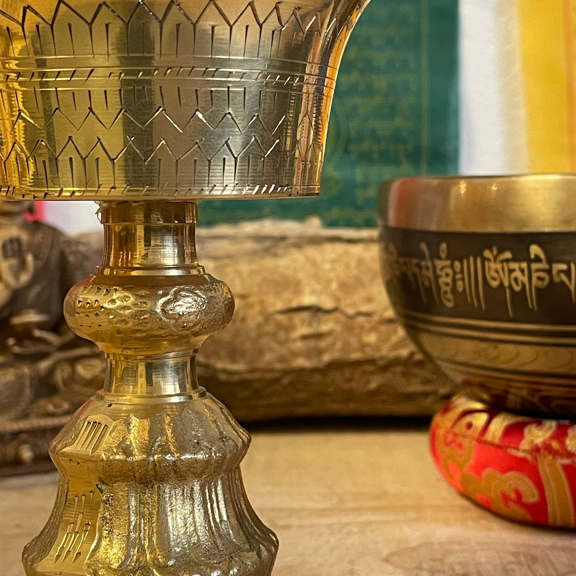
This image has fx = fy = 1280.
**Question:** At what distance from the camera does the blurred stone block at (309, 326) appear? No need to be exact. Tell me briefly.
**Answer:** Approximately 74 cm.

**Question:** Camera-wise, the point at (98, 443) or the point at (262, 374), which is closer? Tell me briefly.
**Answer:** That would be the point at (98, 443).

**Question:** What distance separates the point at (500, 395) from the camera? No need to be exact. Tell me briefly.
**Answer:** The depth is 61 cm.

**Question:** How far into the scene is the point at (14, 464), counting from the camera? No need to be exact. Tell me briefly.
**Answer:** Estimated at 66 cm.

